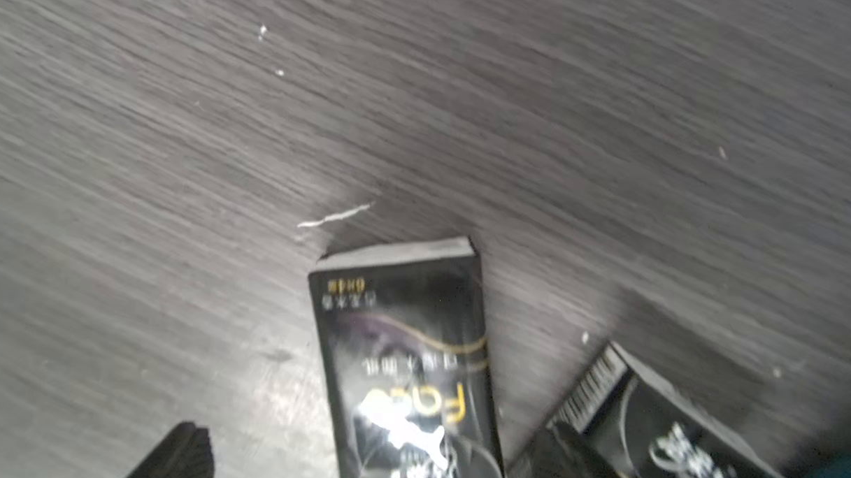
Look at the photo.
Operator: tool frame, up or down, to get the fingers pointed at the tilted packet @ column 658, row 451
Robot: Down
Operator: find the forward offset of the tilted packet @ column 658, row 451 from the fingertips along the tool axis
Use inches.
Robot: 0.7 inches
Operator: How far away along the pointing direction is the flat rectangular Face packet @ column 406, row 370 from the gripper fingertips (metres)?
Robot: 0.029 metres
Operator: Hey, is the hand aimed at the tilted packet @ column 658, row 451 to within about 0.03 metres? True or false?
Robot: False
